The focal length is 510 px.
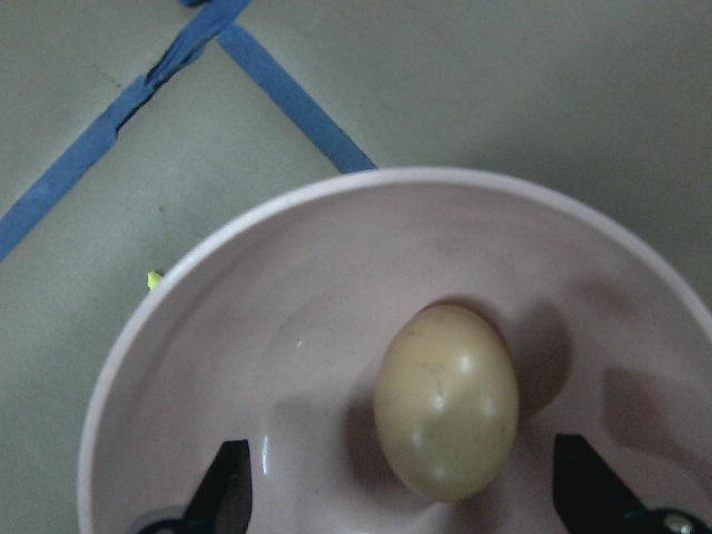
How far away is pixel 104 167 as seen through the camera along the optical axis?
0.174 metres

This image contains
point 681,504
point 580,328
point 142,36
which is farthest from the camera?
point 142,36

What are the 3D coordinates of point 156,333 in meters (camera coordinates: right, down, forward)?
(-0.047, 0.015, 0.118)

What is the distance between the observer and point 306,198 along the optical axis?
10.4 centimetres

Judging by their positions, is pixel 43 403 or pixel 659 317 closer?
pixel 659 317

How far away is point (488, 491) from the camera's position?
0.171m

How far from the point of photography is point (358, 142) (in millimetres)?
172

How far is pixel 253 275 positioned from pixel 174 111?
7.2 centimetres

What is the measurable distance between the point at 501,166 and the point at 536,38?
0.042 metres

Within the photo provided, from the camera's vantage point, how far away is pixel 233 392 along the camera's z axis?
0.163 m

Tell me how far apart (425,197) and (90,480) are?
0.097 metres

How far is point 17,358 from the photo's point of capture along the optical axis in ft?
0.597

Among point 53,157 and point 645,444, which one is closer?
point 645,444

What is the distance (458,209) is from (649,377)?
0.215 ft

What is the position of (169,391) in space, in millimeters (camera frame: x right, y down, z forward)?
(-50, 33, 135)

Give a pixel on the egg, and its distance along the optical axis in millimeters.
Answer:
[445,403], 141 millimeters

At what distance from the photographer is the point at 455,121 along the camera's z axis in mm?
171

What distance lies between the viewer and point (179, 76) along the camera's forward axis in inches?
6.70
